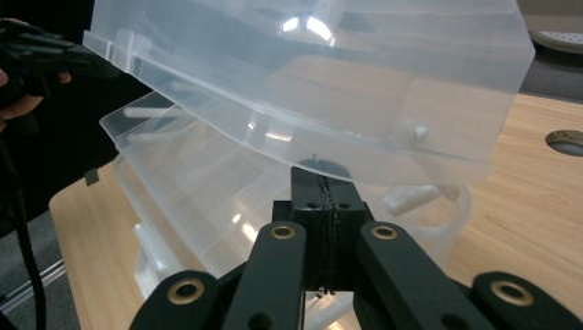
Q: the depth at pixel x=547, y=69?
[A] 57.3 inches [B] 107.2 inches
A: [A] 57.3 inches
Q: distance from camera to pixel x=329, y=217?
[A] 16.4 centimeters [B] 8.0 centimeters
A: [B] 8.0 centimeters
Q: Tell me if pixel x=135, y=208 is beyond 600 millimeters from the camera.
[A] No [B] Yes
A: [A] No
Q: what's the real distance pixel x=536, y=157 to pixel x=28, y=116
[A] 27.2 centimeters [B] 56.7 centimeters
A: [B] 56.7 centimeters
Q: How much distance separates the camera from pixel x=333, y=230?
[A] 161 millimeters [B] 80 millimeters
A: [B] 80 millimeters
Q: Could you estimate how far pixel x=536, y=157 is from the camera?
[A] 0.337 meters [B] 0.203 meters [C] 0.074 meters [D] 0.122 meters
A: [A] 0.337 meters
